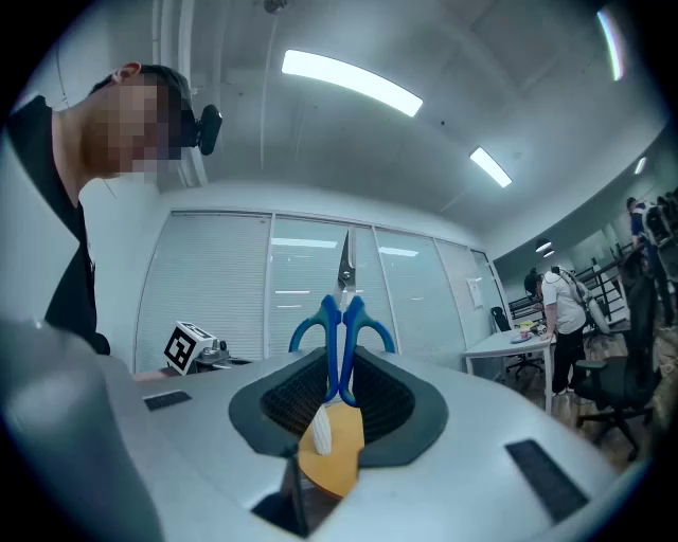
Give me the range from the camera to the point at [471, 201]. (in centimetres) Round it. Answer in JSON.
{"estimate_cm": 300}

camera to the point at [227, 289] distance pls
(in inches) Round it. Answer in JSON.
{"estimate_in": 42}

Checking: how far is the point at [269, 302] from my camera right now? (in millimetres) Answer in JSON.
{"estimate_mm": 1137}

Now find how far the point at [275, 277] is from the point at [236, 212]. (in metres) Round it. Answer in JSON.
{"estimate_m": 0.77}

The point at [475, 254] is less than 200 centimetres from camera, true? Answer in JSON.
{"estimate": false}

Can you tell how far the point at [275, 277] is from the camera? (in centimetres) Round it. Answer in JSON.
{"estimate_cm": 123}

